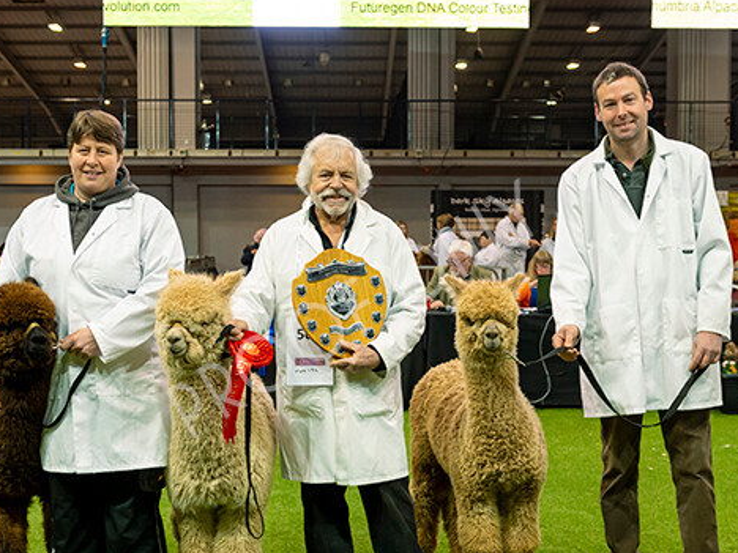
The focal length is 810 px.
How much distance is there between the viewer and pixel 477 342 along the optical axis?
280 cm

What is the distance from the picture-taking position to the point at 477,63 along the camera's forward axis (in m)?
23.0

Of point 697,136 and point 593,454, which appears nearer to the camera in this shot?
point 593,454

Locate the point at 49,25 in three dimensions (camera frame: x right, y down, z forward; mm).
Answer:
(-7570, -5926, 19368)

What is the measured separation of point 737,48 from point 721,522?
65.9ft

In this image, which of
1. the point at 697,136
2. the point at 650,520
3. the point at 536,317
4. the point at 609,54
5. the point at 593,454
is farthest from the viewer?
the point at 609,54

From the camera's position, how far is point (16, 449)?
273 cm

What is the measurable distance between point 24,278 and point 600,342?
2060mm

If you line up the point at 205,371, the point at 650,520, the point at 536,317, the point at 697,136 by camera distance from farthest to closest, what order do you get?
the point at 697,136
the point at 536,317
the point at 650,520
the point at 205,371

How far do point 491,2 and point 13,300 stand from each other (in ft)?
24.0

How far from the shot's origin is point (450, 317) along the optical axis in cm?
733

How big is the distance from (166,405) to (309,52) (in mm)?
20034

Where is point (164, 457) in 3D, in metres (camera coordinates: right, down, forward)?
(-0.71, 0.63, 2.78)

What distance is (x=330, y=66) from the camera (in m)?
23.0

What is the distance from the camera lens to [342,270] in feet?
8.99

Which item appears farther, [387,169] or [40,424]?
[387,169]

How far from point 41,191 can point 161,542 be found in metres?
15.4

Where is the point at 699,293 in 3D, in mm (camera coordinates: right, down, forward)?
(1151, 62, 2842)

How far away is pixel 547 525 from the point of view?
13.2 ft

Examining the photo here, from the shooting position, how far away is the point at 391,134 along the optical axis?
20.9 m

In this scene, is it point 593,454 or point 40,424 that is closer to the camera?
point 40,424

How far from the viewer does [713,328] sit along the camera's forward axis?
9.14 feet

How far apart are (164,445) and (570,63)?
2229 centimetres
